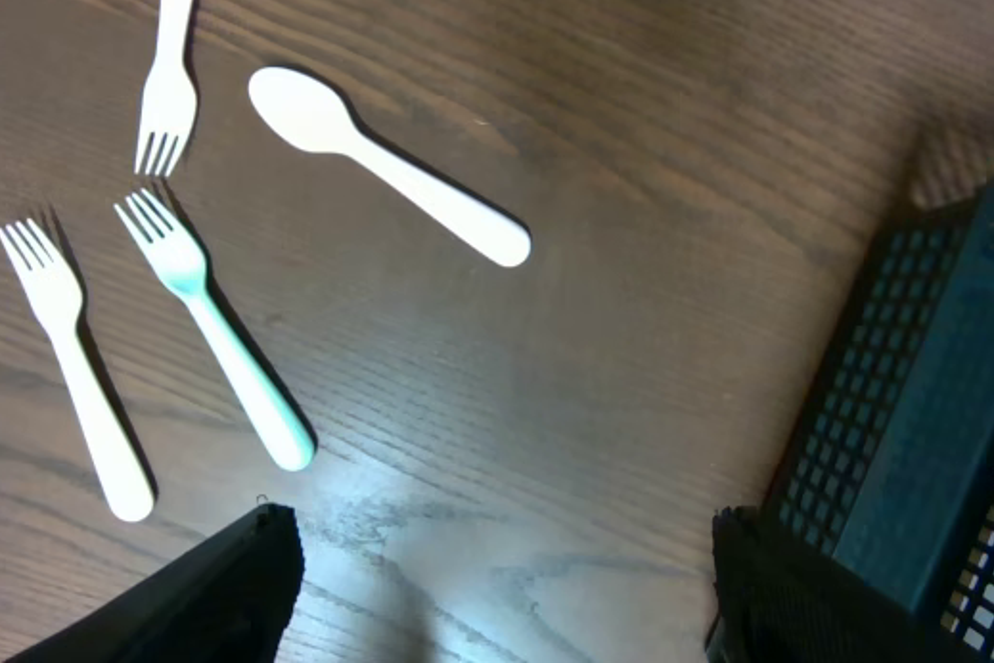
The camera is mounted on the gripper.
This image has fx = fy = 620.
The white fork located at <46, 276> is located 0.324 m from the end effector's fingertips.
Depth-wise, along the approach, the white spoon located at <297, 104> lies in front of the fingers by 0.257 m.
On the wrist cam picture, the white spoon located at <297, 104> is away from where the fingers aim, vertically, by 0.032 m up.
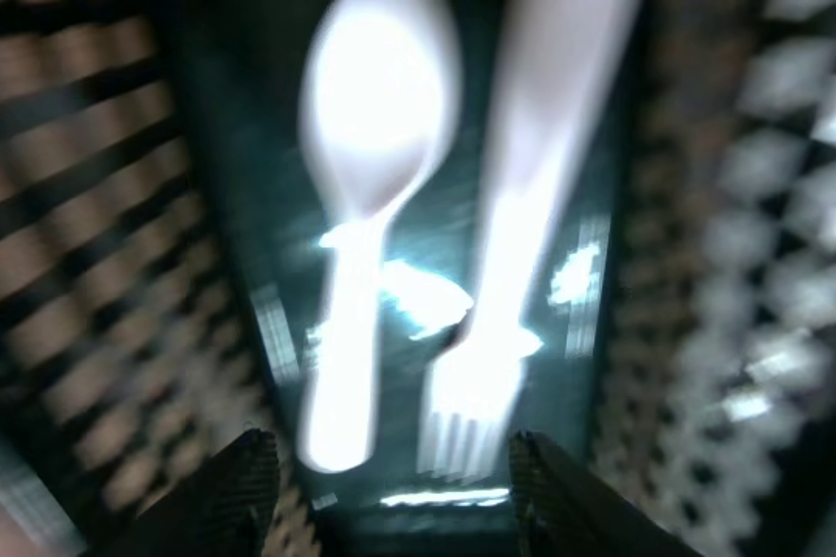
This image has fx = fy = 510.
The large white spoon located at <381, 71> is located 0.082 m from the end effector's fingertips.
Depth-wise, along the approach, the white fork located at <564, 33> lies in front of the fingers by 0.046 m.
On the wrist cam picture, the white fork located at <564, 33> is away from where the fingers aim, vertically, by 0.073 m up.
